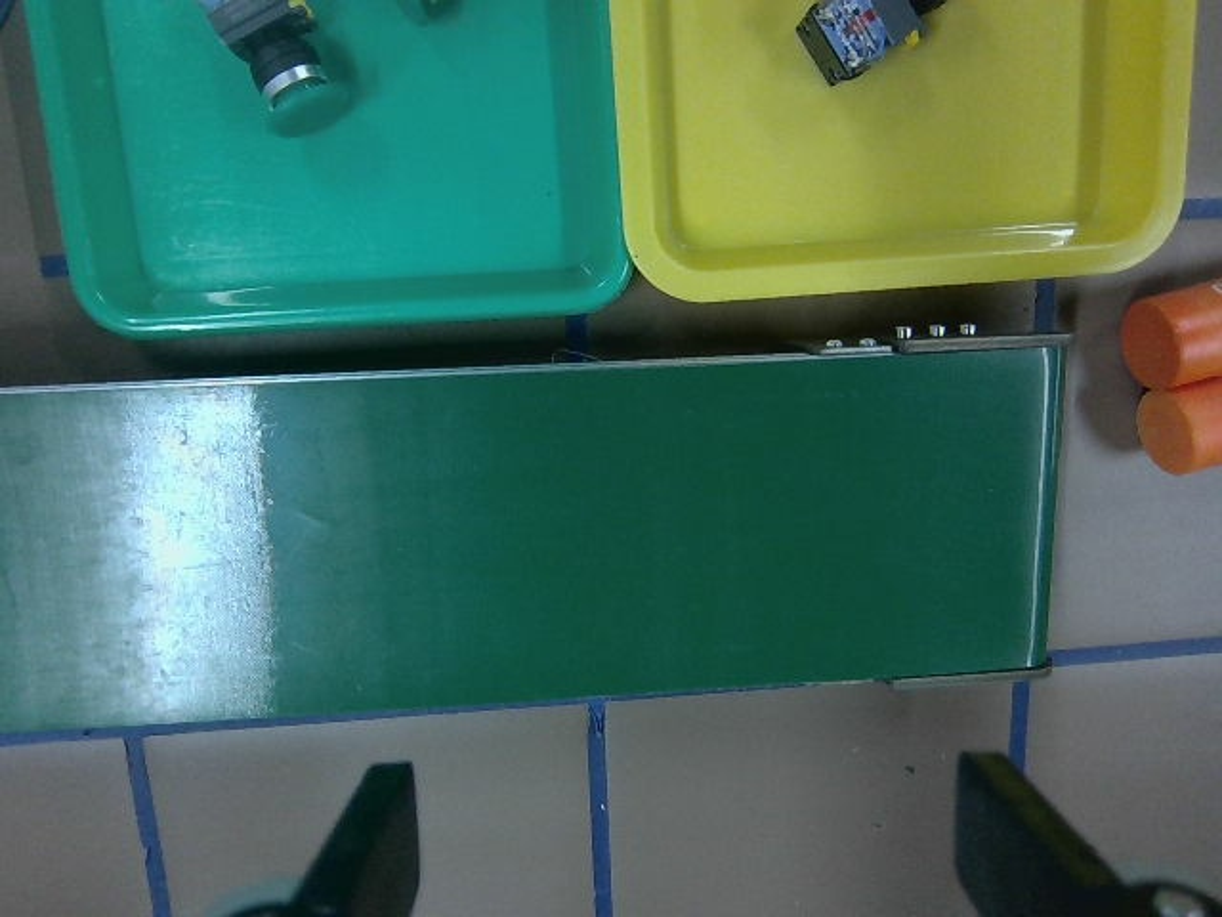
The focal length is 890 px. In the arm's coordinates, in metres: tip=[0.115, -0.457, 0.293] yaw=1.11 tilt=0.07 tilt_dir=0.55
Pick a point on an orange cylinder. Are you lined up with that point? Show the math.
Orange cylinder: at (1173, 329)
Spot straight below the gripper: (611, 515)
Error right in the picture: about 0.271 m
Error up in the picture: about 0.074 m
Picture right, in the arm's axes = (cos(yaw), sin(yaw)) = (cos(1.11), sin(1.11)) = (0.445, 0.896)
Picture up, in the arm's axes = (-sin(yaw), cos(yaw)) = (-0.896, 0.445)
Move = error right * picture right + error up * picture up = 0.271 * (0.445, 0.896) + 0.074 * (-0.896, 0.445) = (0.054, 0.276) m
New position = tip + move = (0.115, -0.457) + (0.054, 0.276) = (0.169, -0.181) m
Distance to move = sqrt(0.054^2 + 0.276^2) = 0.281 m
Lined up (within 0.02 m)? 0.281 >= 0.02, so no
